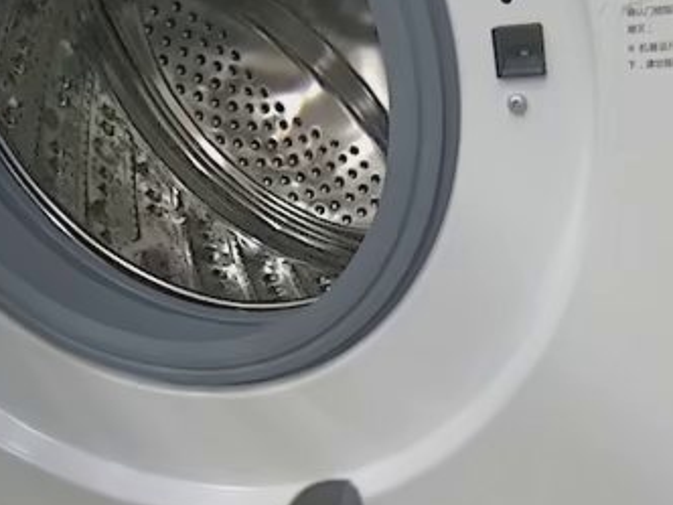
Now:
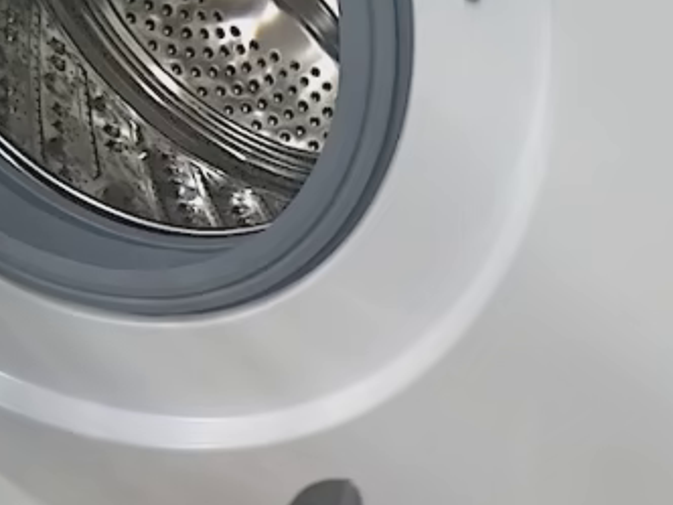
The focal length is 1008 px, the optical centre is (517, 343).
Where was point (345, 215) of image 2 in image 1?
[382, 301]
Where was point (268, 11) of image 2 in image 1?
[312, 89]
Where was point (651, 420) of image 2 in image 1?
out of view
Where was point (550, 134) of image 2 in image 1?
[584, 240]
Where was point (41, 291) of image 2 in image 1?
[79, 353]
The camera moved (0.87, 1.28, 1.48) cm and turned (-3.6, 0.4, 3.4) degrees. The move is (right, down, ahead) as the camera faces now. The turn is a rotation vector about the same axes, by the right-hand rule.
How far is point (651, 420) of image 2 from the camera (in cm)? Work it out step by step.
Same point in image 1: out of view, so can't triangulate
Estimated depth: about 49.3 cm
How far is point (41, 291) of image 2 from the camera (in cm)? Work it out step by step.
Same point in image 1: (79, 353)
Lens distortion: small
With the camera's turn undone = (79, 353) rotated by (3.6, -0.4, -3.4) degrees = (70, 316)
Disparity in x = 70 - 41 = 29 px
Pixels from centre = 70 - 517 = -447 px
Depth = (focal length * move right - pixels from centre * move ahead) / disparity = (1008 * 0.87 - (-447) * 1.48) / 29 = (876.96 - (-661.56)) / 29 = 1538.52 / 29 = 53.1 cm
